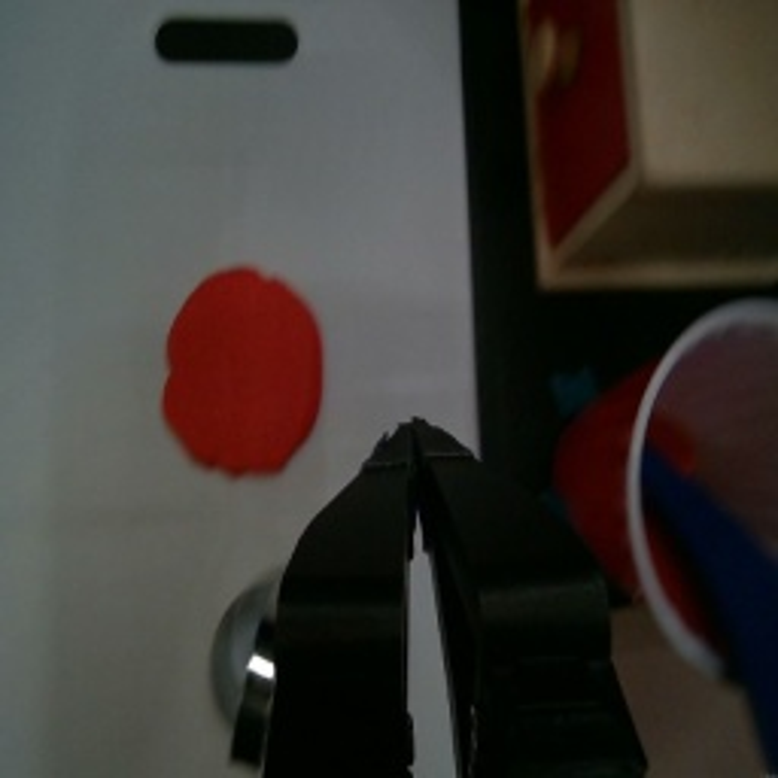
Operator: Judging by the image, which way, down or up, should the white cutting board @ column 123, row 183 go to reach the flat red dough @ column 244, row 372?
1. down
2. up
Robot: 1
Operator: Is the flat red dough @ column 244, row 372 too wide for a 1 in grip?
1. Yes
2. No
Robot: 1
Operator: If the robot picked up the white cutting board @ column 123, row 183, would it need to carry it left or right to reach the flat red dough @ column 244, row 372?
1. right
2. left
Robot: 1
